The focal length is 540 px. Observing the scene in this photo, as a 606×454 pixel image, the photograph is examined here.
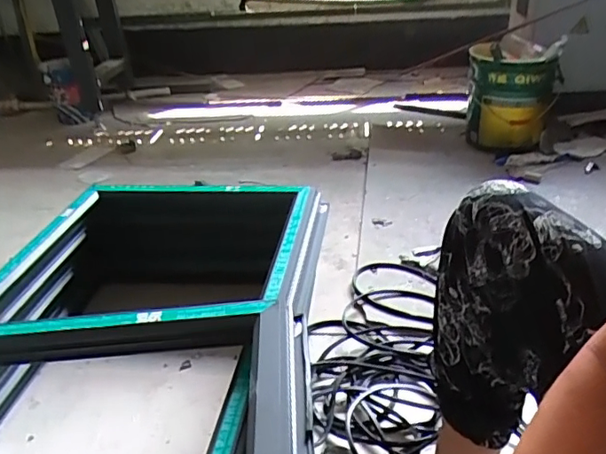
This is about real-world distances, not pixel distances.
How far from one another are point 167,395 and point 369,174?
1.005m

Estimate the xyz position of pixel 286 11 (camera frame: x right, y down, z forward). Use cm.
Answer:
(-6.8, -88.5, 221.1)

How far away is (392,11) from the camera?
2.197 m

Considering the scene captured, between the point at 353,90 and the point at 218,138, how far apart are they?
74.6 centimetres

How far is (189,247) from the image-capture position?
4.137ft

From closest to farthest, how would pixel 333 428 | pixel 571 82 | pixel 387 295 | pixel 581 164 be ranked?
pixel 333 428, pixel 387 295, pixel 581 164, pixel 571 82

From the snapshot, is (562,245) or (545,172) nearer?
(562,245)

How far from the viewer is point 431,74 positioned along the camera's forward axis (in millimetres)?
2550

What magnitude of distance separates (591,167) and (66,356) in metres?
1.621

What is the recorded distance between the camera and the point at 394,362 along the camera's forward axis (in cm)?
104.8

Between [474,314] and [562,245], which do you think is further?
[474,314]

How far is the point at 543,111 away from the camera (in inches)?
70.73

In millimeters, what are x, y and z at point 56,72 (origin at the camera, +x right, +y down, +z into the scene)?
(-1007, -633, 2236)

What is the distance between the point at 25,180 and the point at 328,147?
3.751 feet

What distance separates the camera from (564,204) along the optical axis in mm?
1561

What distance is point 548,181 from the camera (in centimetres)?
165.3

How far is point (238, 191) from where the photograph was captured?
1178 millimetres

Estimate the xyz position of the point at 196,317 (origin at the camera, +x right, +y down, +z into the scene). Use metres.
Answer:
(-0.143, 0.123, 0.731)

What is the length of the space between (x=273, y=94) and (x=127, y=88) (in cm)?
74.9

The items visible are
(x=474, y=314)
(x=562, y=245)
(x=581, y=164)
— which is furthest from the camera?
(x=581, y=164)

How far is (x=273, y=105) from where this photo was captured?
100.06 inches

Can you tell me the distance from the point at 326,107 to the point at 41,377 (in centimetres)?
162.3
